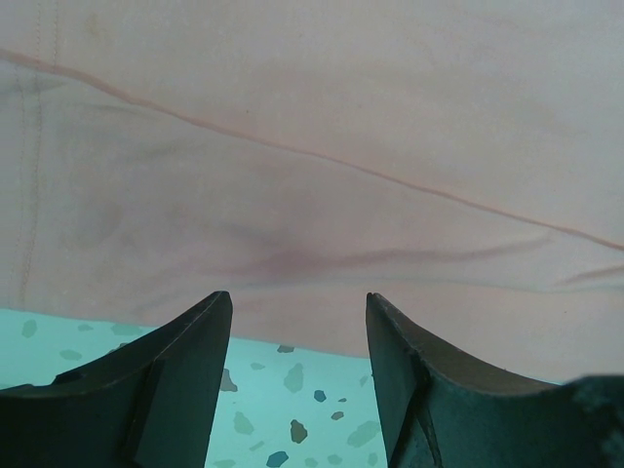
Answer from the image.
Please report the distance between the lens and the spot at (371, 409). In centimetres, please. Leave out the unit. 25.4
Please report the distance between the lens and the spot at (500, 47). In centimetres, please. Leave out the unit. 19.9
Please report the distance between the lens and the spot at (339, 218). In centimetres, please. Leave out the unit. 21.4
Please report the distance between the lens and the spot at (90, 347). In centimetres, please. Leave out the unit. 21.7
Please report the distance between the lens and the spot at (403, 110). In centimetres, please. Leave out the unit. 20.2
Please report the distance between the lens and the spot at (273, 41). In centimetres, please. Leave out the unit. 18.5
